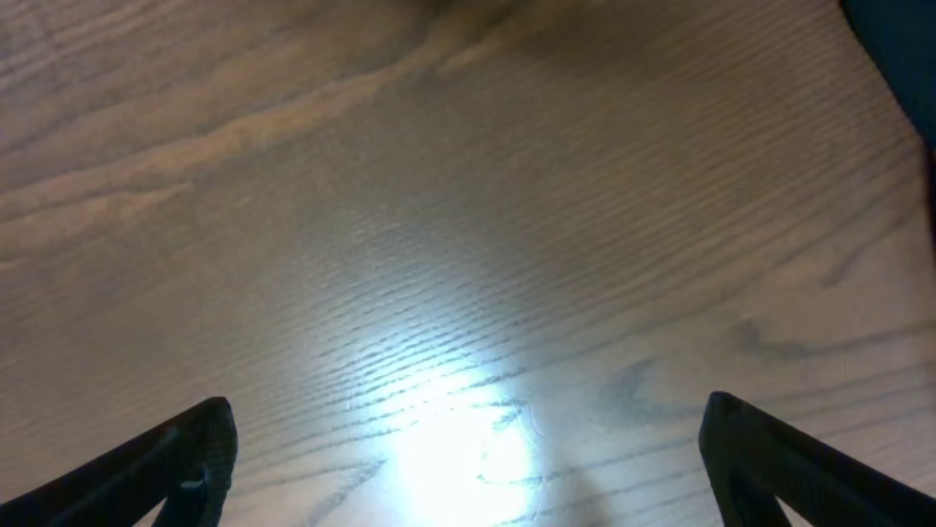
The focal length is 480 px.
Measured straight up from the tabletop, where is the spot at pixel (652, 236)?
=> ~0mm
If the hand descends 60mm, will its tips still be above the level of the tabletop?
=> Yep
